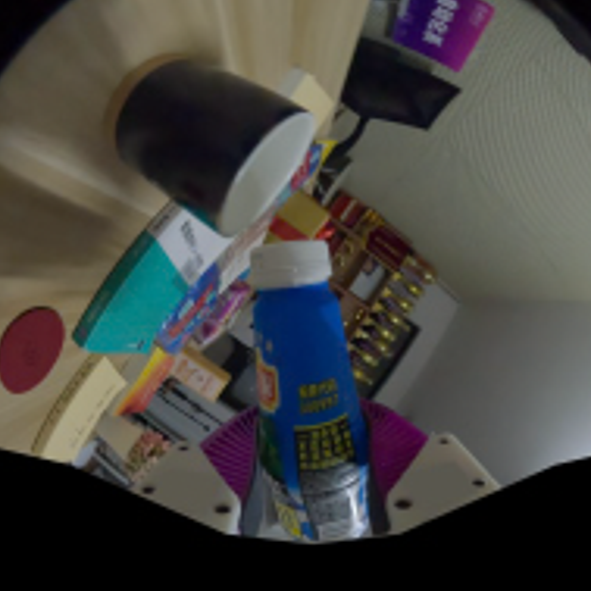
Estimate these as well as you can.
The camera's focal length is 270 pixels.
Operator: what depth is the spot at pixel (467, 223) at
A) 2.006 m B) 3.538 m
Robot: A)
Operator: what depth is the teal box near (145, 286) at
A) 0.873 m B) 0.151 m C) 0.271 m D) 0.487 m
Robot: C)
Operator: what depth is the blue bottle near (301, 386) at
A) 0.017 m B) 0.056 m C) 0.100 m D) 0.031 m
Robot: C)
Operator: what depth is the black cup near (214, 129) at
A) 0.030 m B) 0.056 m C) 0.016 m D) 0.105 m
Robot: D)
